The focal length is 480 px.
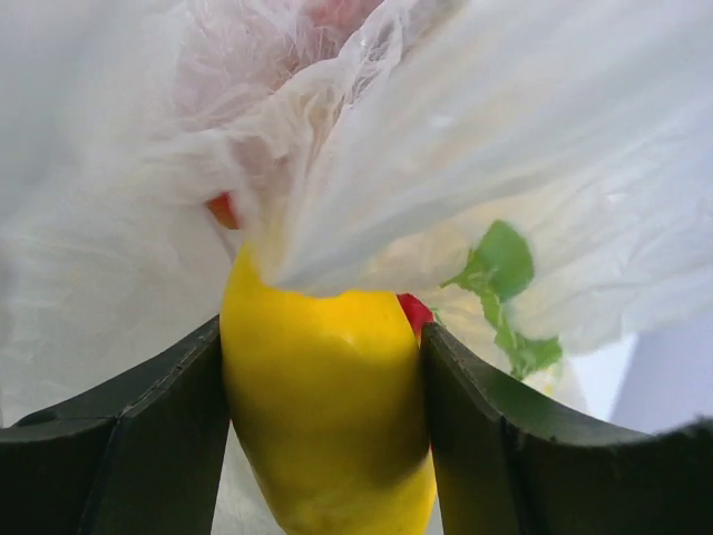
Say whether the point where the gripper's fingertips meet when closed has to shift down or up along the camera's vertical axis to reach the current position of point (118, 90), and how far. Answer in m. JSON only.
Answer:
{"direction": "up", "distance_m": 0.093}

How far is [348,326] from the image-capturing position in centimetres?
11.4

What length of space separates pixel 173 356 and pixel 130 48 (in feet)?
0.512

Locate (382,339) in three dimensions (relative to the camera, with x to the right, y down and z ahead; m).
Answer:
(0.006, 0.017, 0.117)

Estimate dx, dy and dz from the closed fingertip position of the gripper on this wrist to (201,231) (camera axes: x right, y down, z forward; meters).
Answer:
(-0.066, -0.036, 0.080)

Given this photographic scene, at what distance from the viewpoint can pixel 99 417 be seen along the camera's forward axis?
72 millimetres

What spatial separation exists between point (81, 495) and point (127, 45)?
0.197 m

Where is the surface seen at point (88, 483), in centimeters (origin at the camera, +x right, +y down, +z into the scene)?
(-3.4, 2.7, 6.0)

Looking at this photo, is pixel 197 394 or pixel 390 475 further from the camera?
pixel 390 475

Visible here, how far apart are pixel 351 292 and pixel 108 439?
68mm

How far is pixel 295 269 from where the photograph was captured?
0.117 meters

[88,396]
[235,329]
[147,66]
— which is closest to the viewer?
[88,396]

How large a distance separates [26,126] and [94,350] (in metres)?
0.099

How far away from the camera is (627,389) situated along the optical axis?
69.3 cm

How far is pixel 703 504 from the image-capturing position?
0.034m

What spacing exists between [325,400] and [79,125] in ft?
0.531

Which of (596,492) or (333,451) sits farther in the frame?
(333,451)

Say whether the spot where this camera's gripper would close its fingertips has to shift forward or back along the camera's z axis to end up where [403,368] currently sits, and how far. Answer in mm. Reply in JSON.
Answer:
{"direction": "back", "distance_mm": 29}

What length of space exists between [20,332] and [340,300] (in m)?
0.158

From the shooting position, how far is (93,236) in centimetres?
20.6

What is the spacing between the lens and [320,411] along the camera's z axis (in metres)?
0.114

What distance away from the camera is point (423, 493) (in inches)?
5.40

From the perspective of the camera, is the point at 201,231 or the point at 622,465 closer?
the point at 622,465

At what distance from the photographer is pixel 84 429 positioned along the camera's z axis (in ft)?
0.208

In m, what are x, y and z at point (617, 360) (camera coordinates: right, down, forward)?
(0.345, 0.123, 0.638)

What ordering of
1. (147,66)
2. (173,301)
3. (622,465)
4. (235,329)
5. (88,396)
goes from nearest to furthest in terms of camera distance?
1. (622,465)
2. (88,396)
3. (235,329)
4. (147,66)
5. (173,301)

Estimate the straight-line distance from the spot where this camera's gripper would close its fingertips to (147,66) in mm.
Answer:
141
